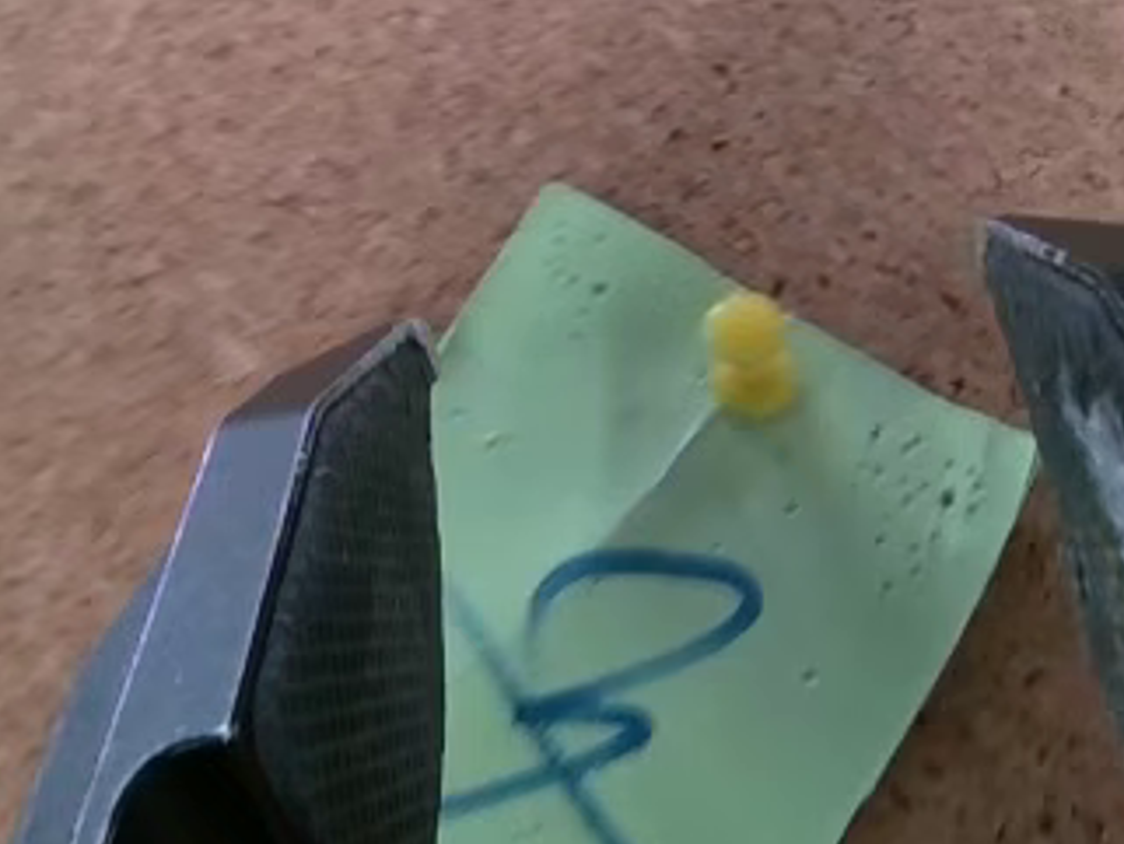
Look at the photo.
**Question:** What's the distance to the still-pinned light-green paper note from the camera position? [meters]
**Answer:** 0.130 meters

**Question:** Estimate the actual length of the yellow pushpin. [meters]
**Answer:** 0.013 meters

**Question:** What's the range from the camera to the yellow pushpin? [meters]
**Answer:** 0.132 meters

